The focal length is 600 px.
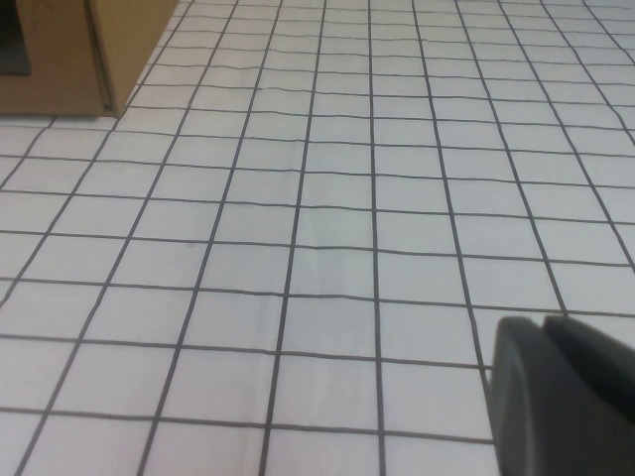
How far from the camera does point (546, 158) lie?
0.412m

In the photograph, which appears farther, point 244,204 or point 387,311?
point 244,204

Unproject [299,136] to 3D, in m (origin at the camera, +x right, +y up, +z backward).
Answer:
(-0.008, 0.079, -0.434)

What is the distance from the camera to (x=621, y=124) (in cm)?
44.7

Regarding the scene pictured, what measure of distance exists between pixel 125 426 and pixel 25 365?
6.2 centimetres

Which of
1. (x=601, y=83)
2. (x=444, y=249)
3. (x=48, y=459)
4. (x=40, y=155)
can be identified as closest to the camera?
(x=48, y=459)

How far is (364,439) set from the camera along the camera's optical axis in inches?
9.77

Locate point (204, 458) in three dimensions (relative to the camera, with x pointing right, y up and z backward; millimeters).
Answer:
(-42, -86, -242)

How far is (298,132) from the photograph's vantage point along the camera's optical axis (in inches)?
17.26

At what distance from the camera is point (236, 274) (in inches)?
12.75

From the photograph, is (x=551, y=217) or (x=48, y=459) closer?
(x=48, y=459)

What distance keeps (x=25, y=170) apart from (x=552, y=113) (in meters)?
0.381

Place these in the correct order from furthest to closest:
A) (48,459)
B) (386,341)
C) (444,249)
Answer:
1. (444,249)
2. (386,341)
3. (48,459)

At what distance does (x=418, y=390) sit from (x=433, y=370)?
14 millimetres

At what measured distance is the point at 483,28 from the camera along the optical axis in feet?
1.935

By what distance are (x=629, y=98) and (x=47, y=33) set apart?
1.432 ft

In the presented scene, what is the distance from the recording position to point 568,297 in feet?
1.023

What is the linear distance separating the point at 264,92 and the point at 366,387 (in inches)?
11.54

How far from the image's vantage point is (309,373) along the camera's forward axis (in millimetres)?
274

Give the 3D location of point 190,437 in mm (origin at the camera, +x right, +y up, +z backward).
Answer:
(-49, -80, -249)

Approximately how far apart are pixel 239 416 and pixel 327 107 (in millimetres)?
280

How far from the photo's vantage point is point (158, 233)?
1.147ft

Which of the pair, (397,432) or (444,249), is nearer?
(397,432)
